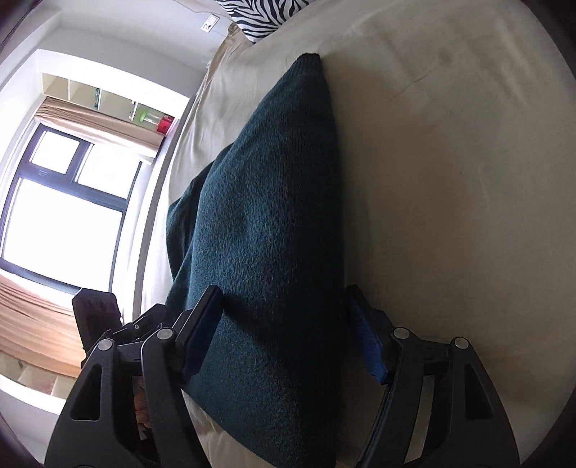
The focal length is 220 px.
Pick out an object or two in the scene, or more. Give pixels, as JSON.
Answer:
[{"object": "bright window", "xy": [61, 215]}]

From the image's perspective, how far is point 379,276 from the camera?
4.46 inches

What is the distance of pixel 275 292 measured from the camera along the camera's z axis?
10.8cm

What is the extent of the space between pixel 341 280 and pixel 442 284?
56mm

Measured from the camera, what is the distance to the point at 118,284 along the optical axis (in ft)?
5.70

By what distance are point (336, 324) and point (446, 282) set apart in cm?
6.1

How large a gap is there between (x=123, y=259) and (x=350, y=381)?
2.39 metres

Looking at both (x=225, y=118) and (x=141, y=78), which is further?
(x=141, y=78)

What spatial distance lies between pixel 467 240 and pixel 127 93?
2451 millimetres

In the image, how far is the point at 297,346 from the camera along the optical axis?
98mm

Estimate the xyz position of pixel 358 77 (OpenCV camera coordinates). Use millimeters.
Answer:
(70, -142, 161)

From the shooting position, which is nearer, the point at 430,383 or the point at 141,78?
the point at 430,383

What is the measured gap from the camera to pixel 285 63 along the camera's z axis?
272mm

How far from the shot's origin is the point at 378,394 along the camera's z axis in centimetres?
8.7

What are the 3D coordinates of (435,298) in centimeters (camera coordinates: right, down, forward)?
(7.6, 3.4, 8.9)

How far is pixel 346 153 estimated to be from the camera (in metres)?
0.15

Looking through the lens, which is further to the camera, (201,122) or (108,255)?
(108,255)

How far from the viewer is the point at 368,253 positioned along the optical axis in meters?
0.12
